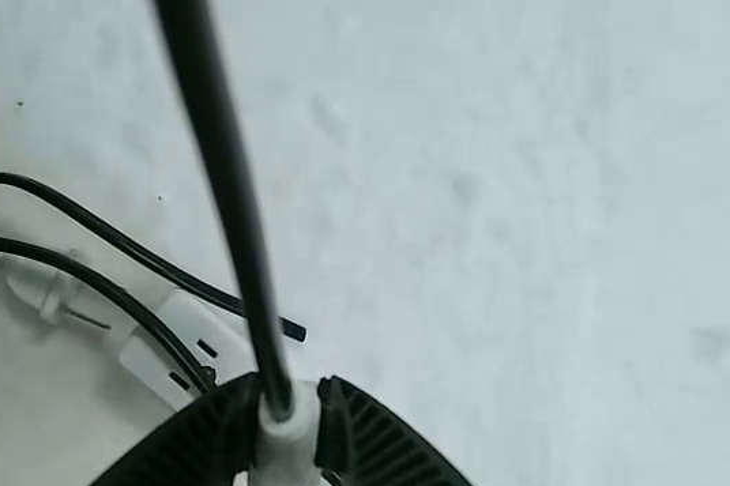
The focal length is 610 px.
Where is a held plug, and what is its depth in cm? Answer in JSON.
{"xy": [281, 455], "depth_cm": 12.3}
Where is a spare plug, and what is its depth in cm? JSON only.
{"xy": [165, 350], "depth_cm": 17.5}
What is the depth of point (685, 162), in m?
0.201
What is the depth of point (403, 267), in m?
0.198
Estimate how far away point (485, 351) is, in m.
0.196
